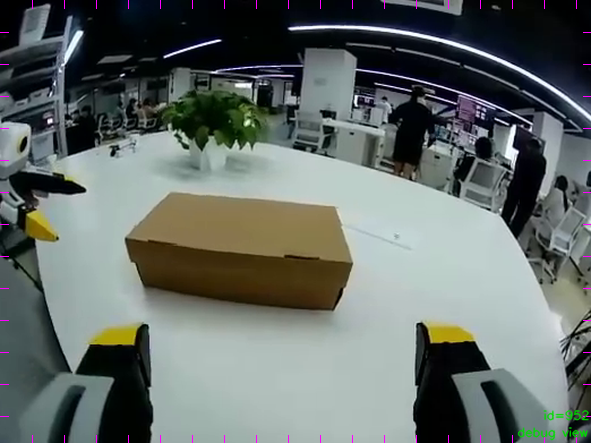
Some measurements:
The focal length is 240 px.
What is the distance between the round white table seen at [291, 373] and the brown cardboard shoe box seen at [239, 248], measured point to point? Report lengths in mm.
My estimate is 158 millimeters.
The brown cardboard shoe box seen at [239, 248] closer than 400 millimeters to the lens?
yes
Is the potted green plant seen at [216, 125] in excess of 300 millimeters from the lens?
yes
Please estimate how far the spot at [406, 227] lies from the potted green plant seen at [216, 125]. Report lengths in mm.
I'd say 649 millimeters.
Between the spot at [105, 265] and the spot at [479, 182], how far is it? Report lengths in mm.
Best guess: 2838 millimeters.
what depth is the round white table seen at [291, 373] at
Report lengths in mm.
225 millimeters, roughly.
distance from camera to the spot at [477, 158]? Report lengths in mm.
The depth is 1811 millimeters.
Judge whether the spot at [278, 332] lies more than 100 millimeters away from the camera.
yes
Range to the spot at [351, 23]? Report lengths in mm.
About 2968 millimeters.
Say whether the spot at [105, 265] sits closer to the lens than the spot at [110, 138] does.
yes
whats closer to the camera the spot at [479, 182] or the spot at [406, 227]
Looks like the spot at [406, 227].
